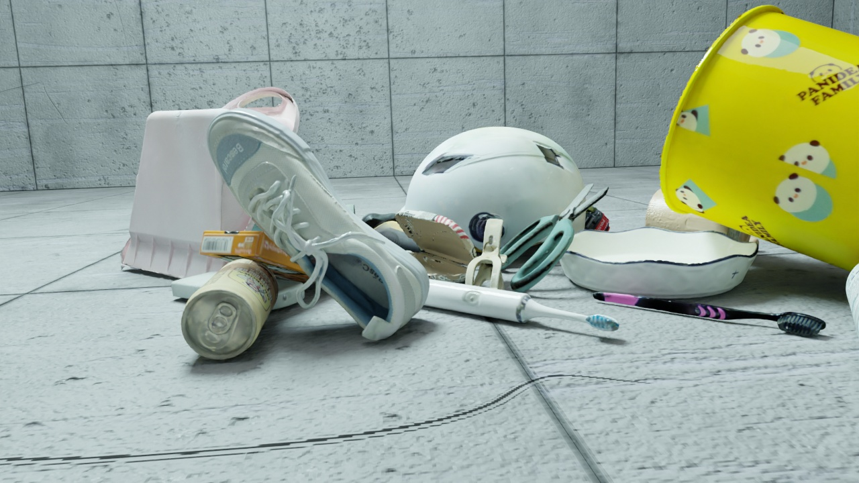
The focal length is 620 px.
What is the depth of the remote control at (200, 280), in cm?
63.7
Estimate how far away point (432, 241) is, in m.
0.673
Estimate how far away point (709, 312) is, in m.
0.521
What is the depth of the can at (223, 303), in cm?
51.0
